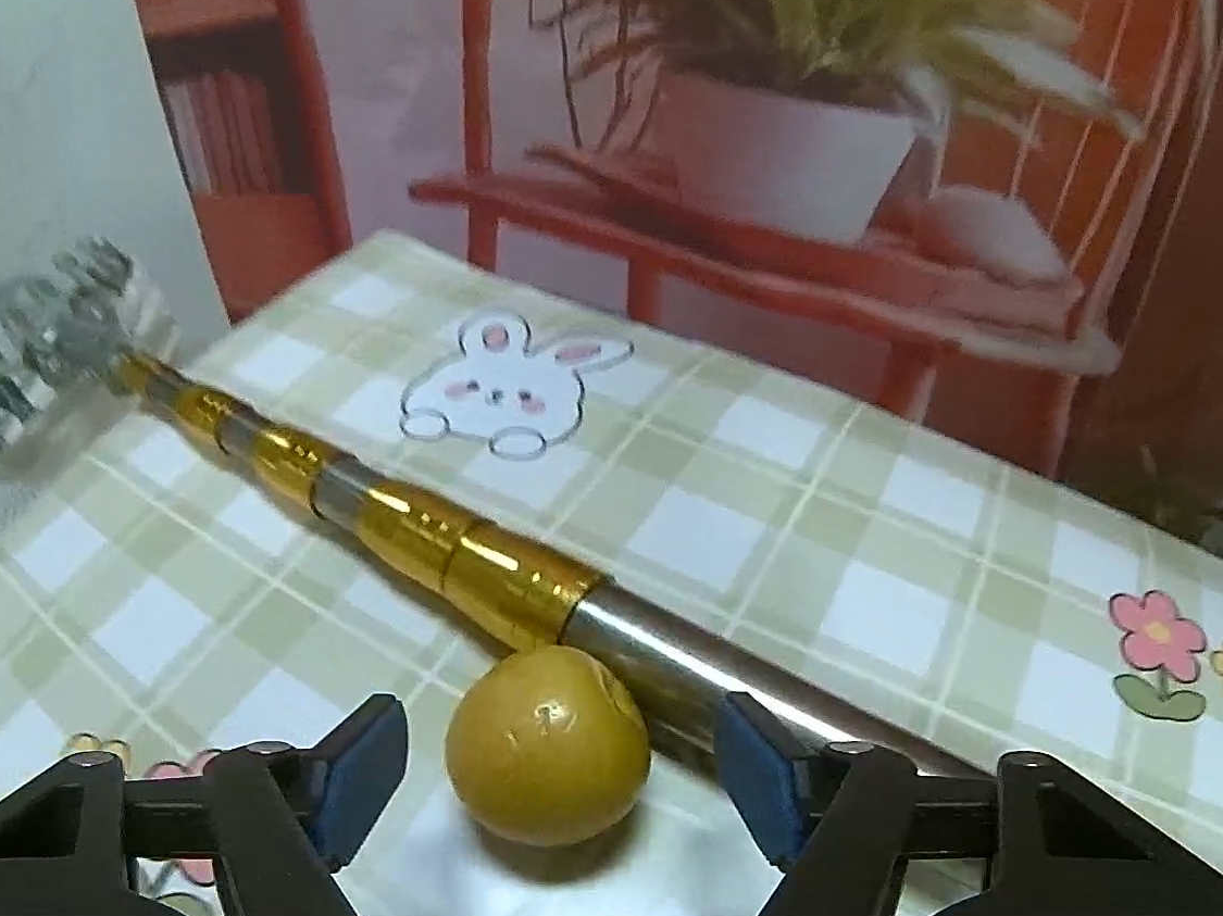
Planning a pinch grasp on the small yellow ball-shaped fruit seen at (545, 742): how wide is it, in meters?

Close to 0.044 meters.

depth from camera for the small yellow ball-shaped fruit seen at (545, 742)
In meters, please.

That's 0.167 meters.

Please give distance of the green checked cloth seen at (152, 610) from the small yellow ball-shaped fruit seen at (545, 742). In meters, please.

Approximately 0.154 meters.

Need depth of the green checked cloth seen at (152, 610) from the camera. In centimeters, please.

Its depth is about 24.4 centimeters.

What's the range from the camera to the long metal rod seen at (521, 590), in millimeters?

216 millimeters or so.

